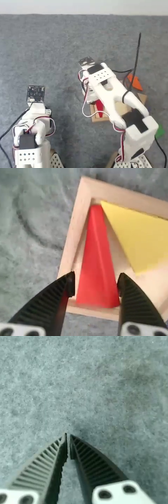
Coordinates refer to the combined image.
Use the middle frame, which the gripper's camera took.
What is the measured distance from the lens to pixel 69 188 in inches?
4.27

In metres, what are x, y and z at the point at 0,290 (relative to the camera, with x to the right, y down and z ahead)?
(-0.084, 0.038, 0.161)

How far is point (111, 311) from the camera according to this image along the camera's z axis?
6.45 inches

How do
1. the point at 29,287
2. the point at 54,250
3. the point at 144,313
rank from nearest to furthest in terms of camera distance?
the point at 144,313 → the point at 54,250 → the point at 29,287

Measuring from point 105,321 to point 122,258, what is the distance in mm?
89

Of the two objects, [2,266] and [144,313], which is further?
[2,266]

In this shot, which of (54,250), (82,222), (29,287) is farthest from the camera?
(29,287)

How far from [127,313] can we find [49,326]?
0.135 ft

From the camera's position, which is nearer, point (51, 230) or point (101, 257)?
point (101, 257)

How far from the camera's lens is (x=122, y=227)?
0.111 m

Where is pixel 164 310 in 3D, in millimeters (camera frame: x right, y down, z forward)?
(82, 59, 162)

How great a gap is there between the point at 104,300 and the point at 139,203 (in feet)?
0.219

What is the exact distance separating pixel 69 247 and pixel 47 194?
1.62 inches

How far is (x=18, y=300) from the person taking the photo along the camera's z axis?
0.551 feet

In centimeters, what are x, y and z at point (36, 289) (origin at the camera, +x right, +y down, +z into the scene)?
(-4.8, 3.7, 15.9)

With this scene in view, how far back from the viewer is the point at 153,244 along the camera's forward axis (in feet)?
0.389

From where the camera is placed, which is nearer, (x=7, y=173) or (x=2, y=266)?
(x=7, y=173)

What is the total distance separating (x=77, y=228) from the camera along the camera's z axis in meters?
0.113

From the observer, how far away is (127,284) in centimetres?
11.0

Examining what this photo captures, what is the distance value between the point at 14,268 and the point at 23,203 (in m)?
0.062

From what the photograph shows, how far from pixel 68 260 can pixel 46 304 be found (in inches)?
1.75

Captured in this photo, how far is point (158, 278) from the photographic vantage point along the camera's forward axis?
0.481 feet

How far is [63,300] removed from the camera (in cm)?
10.1
